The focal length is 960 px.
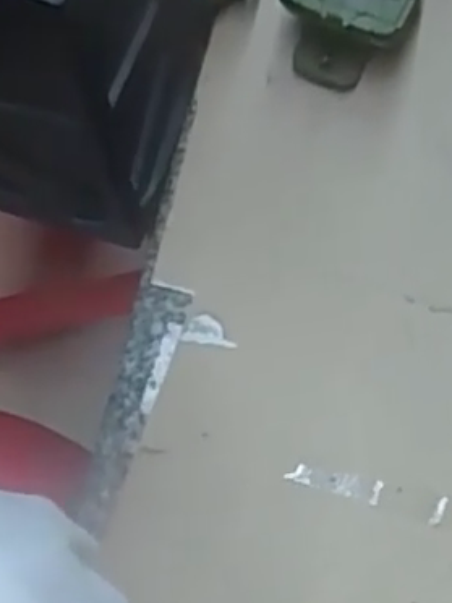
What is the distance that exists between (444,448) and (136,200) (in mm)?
369

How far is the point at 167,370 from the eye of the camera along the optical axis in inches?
20.81

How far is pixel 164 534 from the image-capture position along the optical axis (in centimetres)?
50.0

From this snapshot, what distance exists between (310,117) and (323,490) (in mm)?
226

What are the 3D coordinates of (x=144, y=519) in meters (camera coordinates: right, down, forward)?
(-0.041, 0.113, 0.503)

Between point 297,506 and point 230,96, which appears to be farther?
point 230,96

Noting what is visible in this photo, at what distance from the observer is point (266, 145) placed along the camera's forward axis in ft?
1.883

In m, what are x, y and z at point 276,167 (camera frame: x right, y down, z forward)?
(0.030, -0.080, 0.571)

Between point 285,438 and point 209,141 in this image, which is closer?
point 285,438

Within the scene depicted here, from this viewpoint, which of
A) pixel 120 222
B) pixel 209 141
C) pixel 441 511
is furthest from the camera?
pixel 120 222

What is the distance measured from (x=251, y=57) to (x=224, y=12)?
4.6 centimetres

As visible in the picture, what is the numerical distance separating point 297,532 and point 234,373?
9.2 centimetres

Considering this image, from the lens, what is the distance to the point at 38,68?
0.639 meters

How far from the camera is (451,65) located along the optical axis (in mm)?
596

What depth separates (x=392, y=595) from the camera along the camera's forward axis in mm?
486

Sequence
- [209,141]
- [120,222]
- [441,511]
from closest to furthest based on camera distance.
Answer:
[441,511] < [209,141] < [120,222]

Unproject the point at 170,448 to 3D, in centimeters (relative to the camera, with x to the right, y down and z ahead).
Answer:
(-2.9, 7.8, 51.4)

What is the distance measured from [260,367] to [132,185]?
281 millimetres

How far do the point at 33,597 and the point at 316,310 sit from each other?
0.334 meters

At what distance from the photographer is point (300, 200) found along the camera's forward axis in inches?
22.21

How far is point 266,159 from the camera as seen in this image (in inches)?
22.48

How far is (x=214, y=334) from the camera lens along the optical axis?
0.533m
